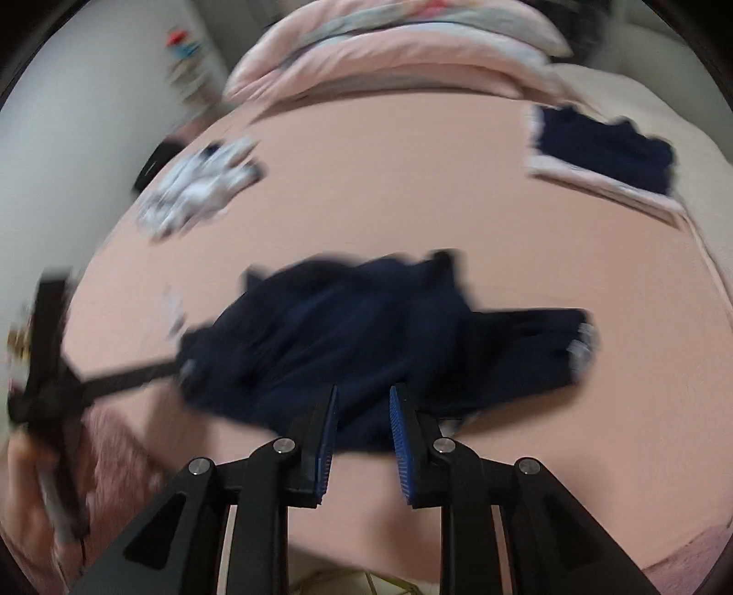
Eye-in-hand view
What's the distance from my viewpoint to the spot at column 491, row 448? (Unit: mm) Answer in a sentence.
The spot at column 491, row 448 lies at roughly 149 mm from the camera.
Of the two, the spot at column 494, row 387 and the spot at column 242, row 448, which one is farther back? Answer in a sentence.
From the camera's viewpoint, the farther of the spot at column 494, row 387 and the spot at column 242, row 448 is the spot at column 242, row 448.
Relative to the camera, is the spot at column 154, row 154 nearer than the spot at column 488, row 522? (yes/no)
No
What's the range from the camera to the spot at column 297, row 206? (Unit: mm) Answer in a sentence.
The range from the camera to the spot at column 297, row 206 is 340 mm.
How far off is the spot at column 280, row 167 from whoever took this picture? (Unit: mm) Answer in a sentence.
The spot at column 280, row 167 has a depth from the camera of 428 mm.
